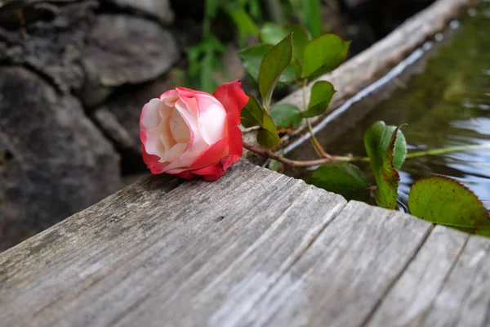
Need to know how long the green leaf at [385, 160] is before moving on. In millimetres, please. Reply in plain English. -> Maybe 61 millimeters.
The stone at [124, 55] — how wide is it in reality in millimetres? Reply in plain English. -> It's about 144 millimeters across.
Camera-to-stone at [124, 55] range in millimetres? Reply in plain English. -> It's 971 millimeters away.
